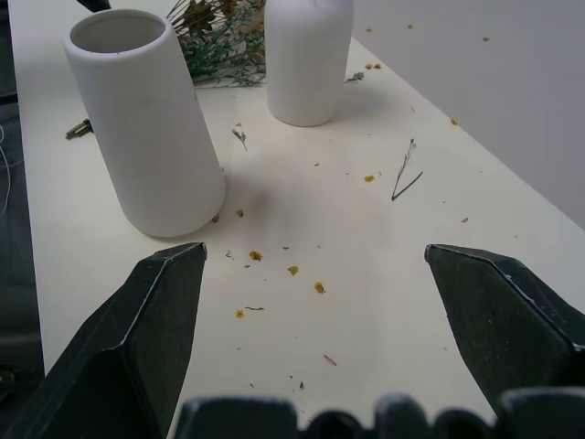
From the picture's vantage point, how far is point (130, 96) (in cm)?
18.5

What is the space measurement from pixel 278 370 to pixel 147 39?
211 mm

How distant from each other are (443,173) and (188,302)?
11.49 inches

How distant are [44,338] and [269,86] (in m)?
0.268

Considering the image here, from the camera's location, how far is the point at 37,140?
32.4 cm

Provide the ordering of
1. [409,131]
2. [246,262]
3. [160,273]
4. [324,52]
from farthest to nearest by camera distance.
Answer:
[409,131], [324,52], [246,262], [160,273]

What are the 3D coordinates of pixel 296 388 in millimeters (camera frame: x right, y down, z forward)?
(5, 99, 211)

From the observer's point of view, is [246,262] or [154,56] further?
[246,262]

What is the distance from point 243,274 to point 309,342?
6.5 centimetres

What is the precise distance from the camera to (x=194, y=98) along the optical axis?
21.5cm

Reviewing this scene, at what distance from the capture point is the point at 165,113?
0.197 metres

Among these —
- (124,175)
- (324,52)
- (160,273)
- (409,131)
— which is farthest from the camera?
(409,131)

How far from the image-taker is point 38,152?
316 millimetres

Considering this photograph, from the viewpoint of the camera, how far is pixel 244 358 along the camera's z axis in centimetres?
21.9

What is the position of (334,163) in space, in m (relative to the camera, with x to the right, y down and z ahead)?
(0.041, -0.050, 0.324)

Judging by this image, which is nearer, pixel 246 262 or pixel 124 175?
pixel 124 175

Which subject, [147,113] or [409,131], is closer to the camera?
[147,113]

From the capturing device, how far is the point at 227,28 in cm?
37.4

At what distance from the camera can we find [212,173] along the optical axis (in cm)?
25.3

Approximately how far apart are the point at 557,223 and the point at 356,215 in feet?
0.543

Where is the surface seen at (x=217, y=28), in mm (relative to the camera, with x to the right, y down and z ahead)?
(-75, -201, 381)

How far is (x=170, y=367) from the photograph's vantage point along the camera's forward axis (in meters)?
0.073

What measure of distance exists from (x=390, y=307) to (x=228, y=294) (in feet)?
0.361
